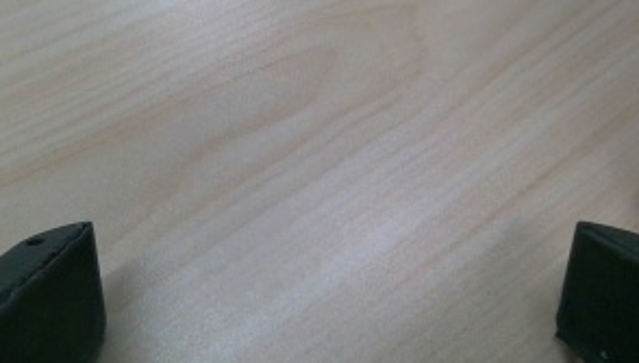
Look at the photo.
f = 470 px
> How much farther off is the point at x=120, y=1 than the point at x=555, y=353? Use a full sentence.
The difference in camera distance, the point at x=120, y=1 minus the point at x=555, y=353, is 0.041 m.
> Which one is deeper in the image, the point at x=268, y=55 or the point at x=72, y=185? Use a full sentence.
Given the point at x=72, y=185 and the point at x=268, y=55, the farther one from the lens is the point at x=268, y=55.
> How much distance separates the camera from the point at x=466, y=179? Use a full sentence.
The point at x=466, y=179 appears at a camera distance of 0.121 m.
